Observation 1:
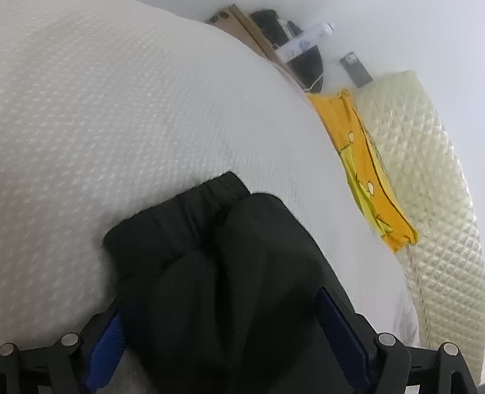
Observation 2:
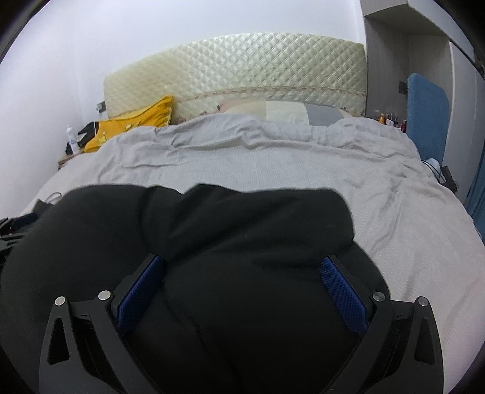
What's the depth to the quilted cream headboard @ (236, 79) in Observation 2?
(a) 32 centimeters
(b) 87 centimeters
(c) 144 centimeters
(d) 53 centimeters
b
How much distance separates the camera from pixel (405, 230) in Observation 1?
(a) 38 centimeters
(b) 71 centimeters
b
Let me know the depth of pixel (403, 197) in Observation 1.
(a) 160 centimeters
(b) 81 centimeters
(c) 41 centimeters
b
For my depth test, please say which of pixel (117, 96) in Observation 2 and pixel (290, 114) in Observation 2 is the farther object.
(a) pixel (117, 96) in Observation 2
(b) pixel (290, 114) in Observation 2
a
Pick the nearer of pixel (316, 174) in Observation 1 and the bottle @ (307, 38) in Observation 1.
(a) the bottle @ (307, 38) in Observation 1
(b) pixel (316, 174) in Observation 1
b
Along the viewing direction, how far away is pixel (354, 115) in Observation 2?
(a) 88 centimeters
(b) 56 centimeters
a
